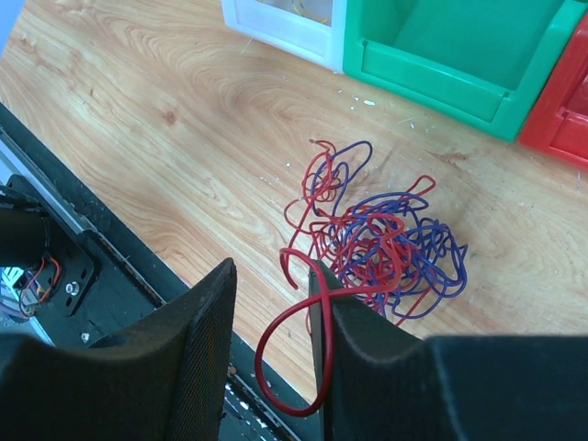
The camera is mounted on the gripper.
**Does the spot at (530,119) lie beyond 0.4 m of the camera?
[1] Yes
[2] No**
2

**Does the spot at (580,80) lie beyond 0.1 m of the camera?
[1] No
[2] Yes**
2

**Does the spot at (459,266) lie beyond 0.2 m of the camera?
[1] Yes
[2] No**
1

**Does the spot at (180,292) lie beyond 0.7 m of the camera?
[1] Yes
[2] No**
2

